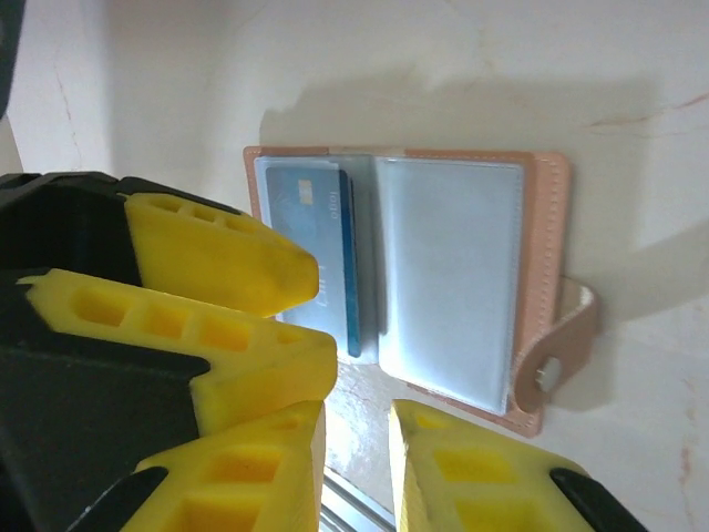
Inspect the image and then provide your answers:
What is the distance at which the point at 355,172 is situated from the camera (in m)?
0.171

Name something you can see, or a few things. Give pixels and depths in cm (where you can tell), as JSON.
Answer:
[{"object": "pocketed blue card", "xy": [316, 249]}, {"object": "card holder", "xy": [449, 266], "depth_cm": 15.9}]

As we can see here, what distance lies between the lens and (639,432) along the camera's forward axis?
0.461 feet

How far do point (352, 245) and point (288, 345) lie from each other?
9.4 cm

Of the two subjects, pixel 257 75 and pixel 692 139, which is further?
pixel 257 75

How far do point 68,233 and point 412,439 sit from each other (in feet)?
0.382

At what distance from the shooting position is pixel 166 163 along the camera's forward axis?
0.965ft

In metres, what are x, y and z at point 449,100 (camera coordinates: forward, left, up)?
(0.150, -0.033, 0.057)

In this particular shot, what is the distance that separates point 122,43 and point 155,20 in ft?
0.166

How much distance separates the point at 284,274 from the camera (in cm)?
14.3

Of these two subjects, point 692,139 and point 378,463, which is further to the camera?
point 378,463

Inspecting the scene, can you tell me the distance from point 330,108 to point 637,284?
132 mm

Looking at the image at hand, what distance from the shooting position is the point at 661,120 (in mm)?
113

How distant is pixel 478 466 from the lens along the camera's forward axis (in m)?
0.072

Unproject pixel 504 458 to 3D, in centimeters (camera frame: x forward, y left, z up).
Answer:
(6.8, -2.4, -3.0)

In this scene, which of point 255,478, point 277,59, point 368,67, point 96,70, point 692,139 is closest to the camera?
point 255,478

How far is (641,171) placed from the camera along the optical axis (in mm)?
119

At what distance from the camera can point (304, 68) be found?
0.619 feet
